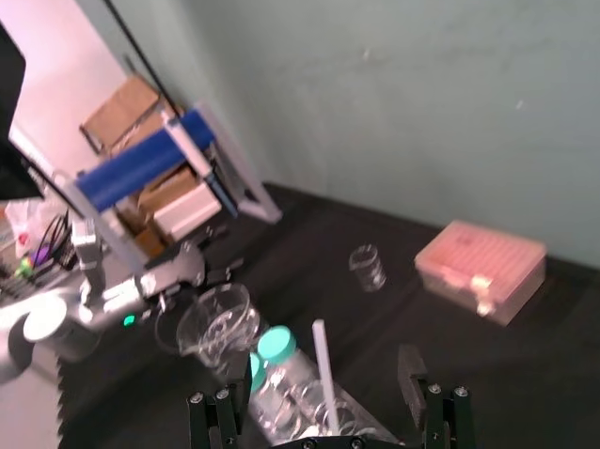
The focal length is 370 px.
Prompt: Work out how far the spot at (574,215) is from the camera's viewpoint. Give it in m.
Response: I'd say 0.69 m.

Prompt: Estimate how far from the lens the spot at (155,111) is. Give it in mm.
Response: It's about 1793 mm away.

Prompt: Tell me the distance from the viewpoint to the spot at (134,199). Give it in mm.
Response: It's 2110 mm away.

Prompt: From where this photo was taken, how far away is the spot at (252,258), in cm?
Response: About 72 cm from the camera.

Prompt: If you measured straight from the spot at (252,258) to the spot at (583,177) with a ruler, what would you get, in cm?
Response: I get 61 cm.

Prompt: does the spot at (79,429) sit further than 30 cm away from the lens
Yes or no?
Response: Yes.

